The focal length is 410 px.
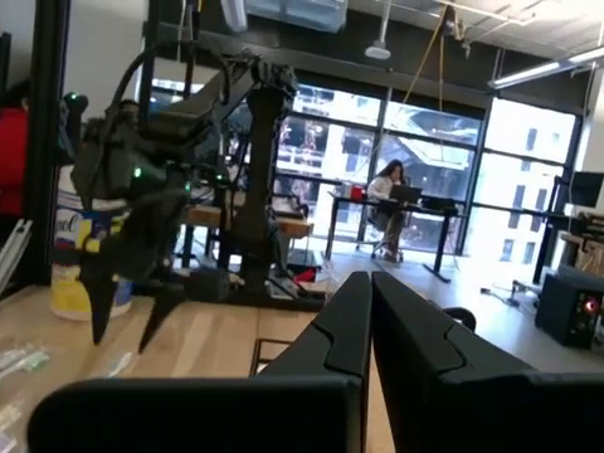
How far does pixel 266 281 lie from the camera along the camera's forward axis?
774 mm

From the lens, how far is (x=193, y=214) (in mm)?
1648

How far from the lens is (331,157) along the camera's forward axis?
4.47 meters

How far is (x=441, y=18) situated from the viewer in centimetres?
389.7

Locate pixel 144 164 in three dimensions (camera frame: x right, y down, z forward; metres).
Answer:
(-0.156, -0.062, 0.423)

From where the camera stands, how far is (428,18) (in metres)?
4.17

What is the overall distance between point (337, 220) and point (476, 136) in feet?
6.27

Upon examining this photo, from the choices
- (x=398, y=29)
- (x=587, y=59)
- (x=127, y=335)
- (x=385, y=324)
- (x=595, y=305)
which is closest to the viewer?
(x=385, y=324)

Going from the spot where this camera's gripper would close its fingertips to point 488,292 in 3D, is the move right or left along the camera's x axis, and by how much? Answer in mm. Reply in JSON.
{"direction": "right", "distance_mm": 1769}

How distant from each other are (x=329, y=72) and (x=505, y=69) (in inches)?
78.90

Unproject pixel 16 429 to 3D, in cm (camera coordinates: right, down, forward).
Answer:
(-25.0, 17.9, 38.4)

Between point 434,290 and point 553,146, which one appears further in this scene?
point 553,146

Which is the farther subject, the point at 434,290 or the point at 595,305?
the point at 434,290

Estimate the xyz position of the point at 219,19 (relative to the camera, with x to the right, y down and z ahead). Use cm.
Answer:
(-78.2, -198.4, 397.5)

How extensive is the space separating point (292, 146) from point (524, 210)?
2.87 metres

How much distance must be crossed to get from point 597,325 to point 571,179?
134.5 centimetres

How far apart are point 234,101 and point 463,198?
4.59 meters

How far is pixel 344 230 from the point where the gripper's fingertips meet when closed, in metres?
4.34

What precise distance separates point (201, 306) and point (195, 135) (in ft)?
1.09

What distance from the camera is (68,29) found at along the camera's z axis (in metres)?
0.66

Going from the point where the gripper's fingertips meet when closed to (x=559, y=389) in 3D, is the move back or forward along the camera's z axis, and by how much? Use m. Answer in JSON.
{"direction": "back", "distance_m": 0.074}

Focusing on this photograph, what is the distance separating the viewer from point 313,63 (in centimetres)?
421.4

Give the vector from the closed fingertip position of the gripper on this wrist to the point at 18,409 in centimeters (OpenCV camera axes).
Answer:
(-28.5, 15.5, 30.1)

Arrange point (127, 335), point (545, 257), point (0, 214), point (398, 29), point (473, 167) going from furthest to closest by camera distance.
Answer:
1. point (473, 167)
2. point (398, 29)
3. point (545, 257)
4. point (0, 214)
5. point (127, 335)

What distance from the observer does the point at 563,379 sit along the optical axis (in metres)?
0.03

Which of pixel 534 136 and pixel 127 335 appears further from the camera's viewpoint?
pixel 534 136

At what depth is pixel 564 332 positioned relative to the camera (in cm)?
283.2
